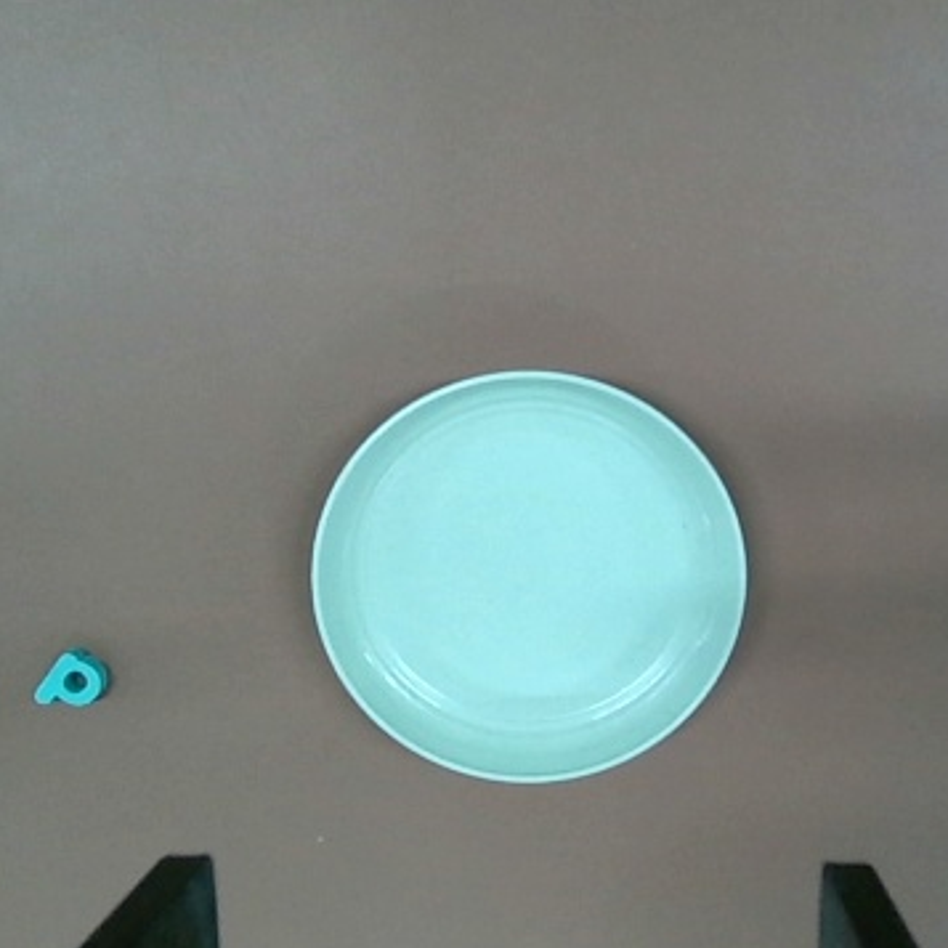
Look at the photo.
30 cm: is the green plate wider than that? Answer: no
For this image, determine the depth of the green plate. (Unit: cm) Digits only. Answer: 49.6
